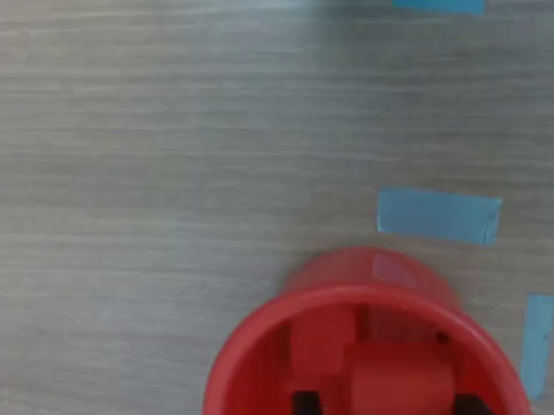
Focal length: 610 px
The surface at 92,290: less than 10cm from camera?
no
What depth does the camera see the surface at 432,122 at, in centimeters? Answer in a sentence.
The surface at 432,122 sits 22.9cm from the camera.
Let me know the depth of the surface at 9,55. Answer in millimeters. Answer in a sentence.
From the viewpoint of this photo, the surface at 9,55 is 252mm away.
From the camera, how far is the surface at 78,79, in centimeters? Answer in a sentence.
The surface at 78,79 lies at roughly 24.9cm from the camera.
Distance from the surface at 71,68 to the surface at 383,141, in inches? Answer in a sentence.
Between the surface at 383,141 and the surface at 71,68, the distance is 5.1in.
